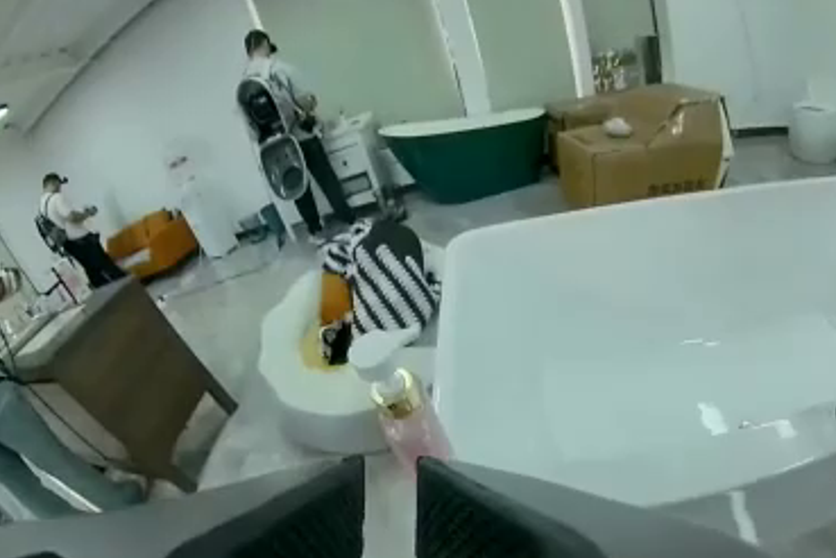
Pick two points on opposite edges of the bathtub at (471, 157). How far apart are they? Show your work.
Real size ≈ 99.8 cm
Endpoints: (403, 166), (543, 149)
Size in the image = √((543 - 403)² + (166 - 149)²) = 141 px
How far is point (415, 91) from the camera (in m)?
2.608
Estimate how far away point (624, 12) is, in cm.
190.6
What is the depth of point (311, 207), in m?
2.629
